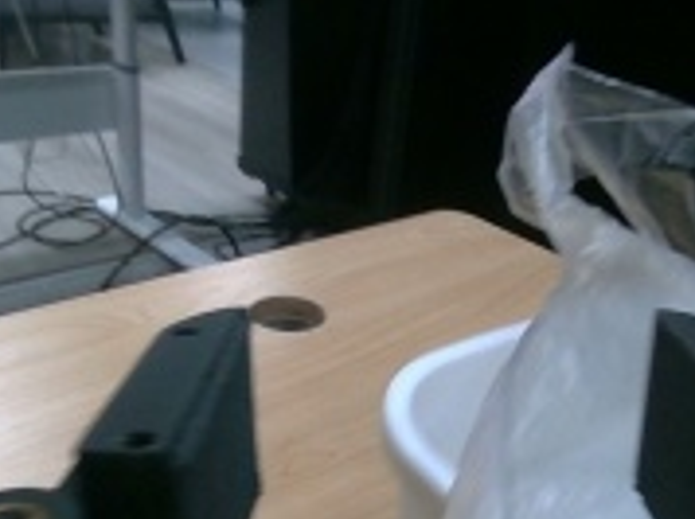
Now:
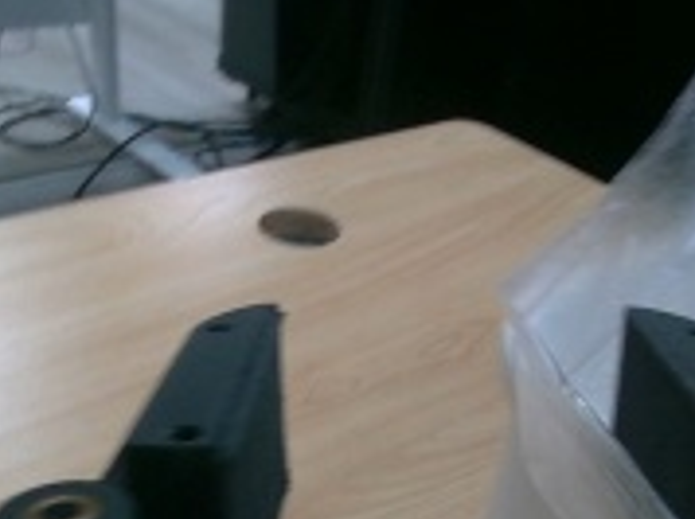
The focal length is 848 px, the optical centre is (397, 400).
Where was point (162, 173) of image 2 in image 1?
[182, 265]
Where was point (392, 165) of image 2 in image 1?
[379, 254]
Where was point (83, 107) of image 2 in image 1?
[110, 206]
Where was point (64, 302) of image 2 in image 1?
[64, 387]
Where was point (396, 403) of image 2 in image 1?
[367, 474]
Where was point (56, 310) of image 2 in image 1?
[57, 394]
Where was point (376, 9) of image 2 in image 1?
[383, 108]
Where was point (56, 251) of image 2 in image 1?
[60, 341]
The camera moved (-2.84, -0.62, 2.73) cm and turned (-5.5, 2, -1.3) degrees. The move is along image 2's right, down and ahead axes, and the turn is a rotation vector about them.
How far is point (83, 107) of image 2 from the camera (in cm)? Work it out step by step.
Match in image 1: (110, 206)
Lens distortion: small
With the camera's turn undone = (110, 206) rotated by (5.5, -2, 1.3) degrees = (74, 108)
Disparity in x = 74 - 83 = -9 px, too small to triangulate
Depth ≈ 202.5 cm
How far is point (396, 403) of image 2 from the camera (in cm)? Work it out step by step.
Match in image 1: (367, 474)
Lens distortion: small
With the camera's turn undone = (367, 474) rotated by (5.5, -2, 1.3) degrees = (337, 391)
Disparity in x = 337 - 396 = -59 px
Pixels from centre = 337 - 397 = -60 px
Depth = (focal length * move right - pixels from centre * move ahead) / disparity = (848 * (-2.84) - (-60) * 2.73) / (-59) = (-2408.32 - (-163.8)) / (-59) = -2244.52 / (-59) = 38.0 cm
